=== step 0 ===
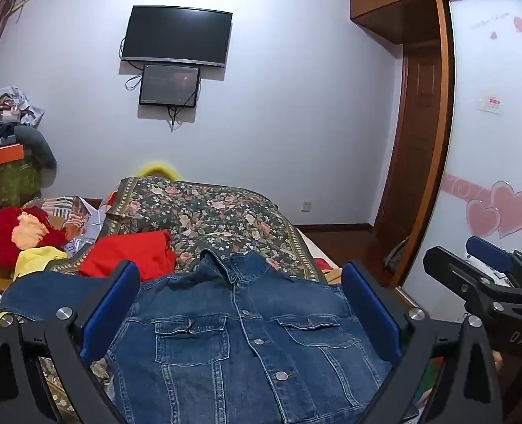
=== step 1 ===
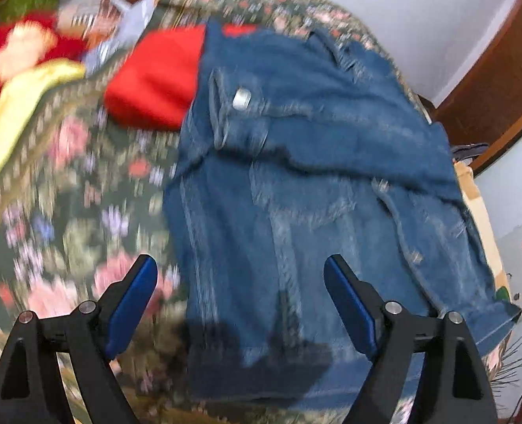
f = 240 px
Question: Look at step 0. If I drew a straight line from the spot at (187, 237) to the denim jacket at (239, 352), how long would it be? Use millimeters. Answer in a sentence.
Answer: The segment joining the spot at (187, 237) and the denim jacket at (239, 352) has a length of 558 millimetres.

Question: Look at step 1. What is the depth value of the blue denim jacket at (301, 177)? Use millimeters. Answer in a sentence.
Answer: The distance between the lens and the blue denim jacket at (301, 177) is 239 millimetres.

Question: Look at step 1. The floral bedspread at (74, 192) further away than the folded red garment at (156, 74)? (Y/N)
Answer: N

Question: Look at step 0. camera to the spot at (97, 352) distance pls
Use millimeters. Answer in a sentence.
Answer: The depth of the spot at (97, 352) is 61 millimetres.

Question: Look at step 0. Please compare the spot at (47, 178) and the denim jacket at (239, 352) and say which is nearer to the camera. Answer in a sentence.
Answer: Between the spot at (47, 178) and the denim jacket at (239, 352), the lens is nearest to the denim jacket at (239, 352).

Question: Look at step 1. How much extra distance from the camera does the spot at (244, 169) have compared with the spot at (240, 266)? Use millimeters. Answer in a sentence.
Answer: The distance from the camera to the spot at (244, 169) minus the distance to the spot at (240, 266) comes out to 49 millimetres.

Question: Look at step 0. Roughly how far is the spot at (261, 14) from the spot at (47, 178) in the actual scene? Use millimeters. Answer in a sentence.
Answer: The distance separating the spot at (261, 14) and the spot at (47, 178) is roughly 2129 millimetres.

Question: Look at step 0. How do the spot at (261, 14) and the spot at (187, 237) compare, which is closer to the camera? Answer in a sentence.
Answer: Looking at the spot at (261, 14) and the spot at (187, 237), the camera sits closer to the spot at (187, 237).

